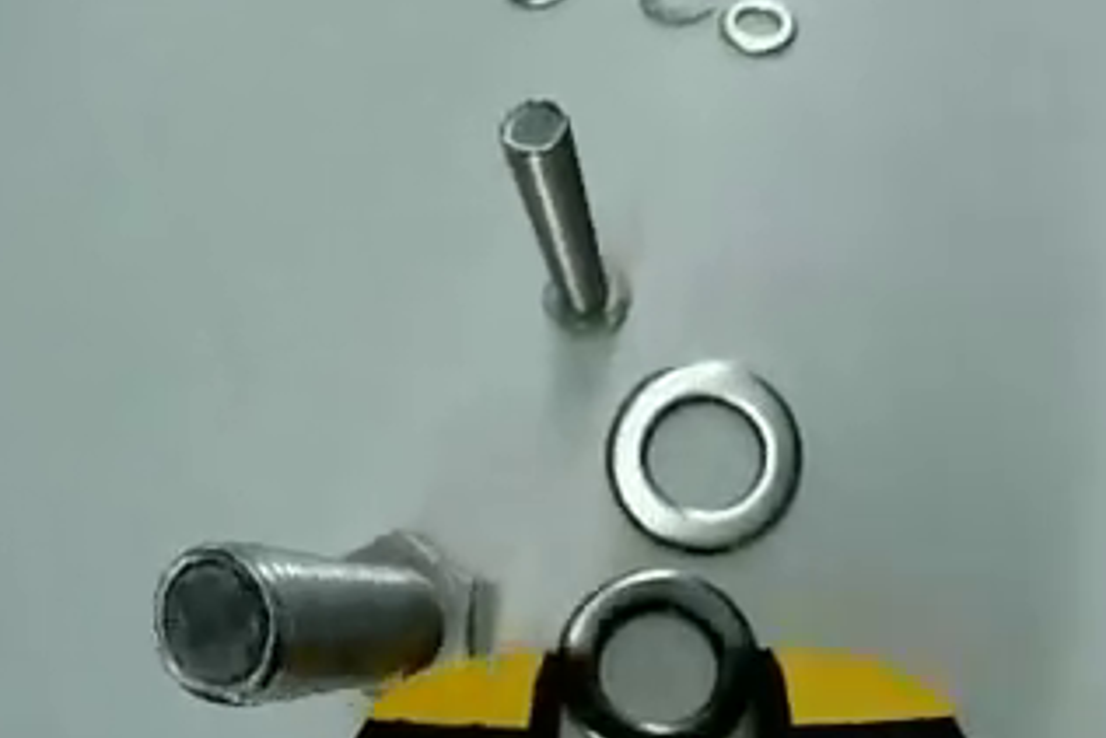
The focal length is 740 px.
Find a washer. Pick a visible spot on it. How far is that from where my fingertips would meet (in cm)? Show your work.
Where the fingertips would meet: pixel (628, 610), depth ≈ 12.4 cm
Washer: pixel (726, 382), depth ≈ 14.6 cm
Forward = object depth − fingertip depth = 14.6 − 12.4 = 2.2 cm
Right of the fingertips ≈ 1.9 cm
Down from the fingertips ≈ -3.9 cm
Total distance = √(forward² + right² + down²) = √(2.2² + 1.9² + (-3.9)²) = 4.9 cm
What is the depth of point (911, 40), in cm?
17.6
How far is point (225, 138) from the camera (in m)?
0.18
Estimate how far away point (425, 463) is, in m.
0.14
